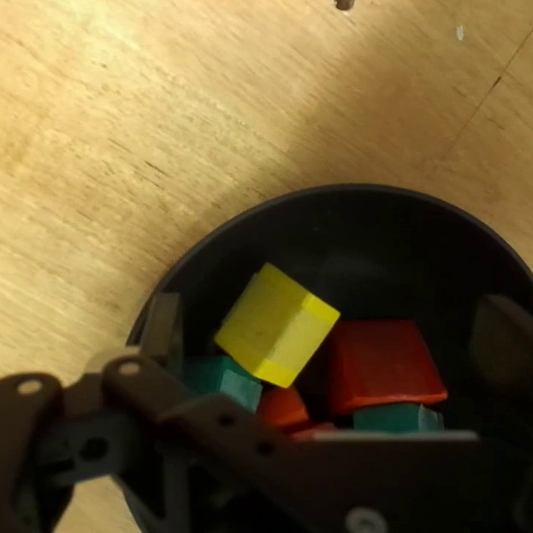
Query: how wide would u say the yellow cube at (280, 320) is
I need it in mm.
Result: 38
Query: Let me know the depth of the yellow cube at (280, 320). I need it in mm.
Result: 218
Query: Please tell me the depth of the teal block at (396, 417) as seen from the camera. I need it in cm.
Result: 22.9
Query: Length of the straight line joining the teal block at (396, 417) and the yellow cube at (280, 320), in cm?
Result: 6.6
